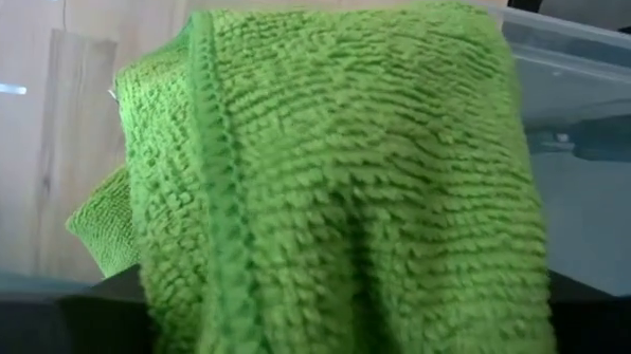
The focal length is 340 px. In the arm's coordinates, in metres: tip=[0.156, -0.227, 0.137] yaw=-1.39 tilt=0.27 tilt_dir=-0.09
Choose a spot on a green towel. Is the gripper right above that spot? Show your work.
Green towel: pixel (357, 164)
Where the gripper would land: (327, 226)
Error right in the image ~ -0.003 m
Error up in the image ~ 0.024 m
Image right, in the arm's axes = (cos(yaw), sin(yaw)) = (cos(-1.39), sin(-1.39)) = (0.180, -0.984)
Image up, in the arm's axes = (-sin(yaw), cos(yaw)) = (0.984, 0.180)
Move = error right * image right + error up * image up = -0.003 * (0.180, -0.984) + 0.024 * (0.984, 0.180) = (0.023, 0.007) m
New position = tip + move = (0.156, -0.227) + (0.023, 0.007) = (0.179, -0.220) m
Length of the move = sqrt(0.023**2 + 0.007**2) = 0.024 m
Lined up (within 0.02 m)? 0.024 >= 0.02, so no
